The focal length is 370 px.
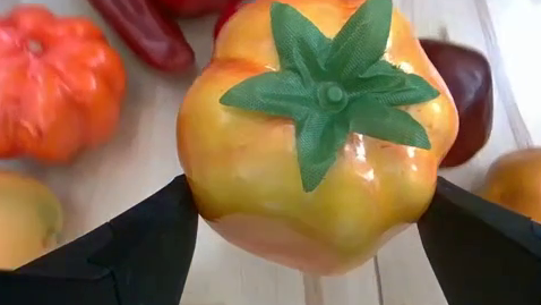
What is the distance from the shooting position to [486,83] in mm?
188

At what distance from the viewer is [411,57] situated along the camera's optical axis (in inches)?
3.47

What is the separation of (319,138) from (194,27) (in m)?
0.200

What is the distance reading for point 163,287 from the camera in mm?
81

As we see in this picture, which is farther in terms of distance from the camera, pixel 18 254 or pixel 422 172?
pixel 18 254

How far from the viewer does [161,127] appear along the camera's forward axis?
228mm

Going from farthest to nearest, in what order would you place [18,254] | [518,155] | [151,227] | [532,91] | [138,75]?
[532,91] > [138,75] > [518,155] > [18,254] > [151,227]

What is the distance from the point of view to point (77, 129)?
179 mm

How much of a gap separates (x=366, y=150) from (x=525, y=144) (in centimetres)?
24.4

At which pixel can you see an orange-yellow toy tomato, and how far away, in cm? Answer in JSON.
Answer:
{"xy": [310, 135], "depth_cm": 7.9}

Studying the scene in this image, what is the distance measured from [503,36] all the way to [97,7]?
0.991ft

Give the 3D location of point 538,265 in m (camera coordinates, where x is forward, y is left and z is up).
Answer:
(0.061, -0.045, -0.019)

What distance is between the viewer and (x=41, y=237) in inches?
6.63

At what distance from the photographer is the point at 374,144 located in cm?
8.0

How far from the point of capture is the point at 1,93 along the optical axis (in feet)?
0.518

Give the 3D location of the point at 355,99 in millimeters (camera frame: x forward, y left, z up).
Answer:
(82, -19, 12)

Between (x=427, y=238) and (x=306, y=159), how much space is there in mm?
44

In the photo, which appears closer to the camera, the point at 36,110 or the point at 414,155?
the point at 414,155
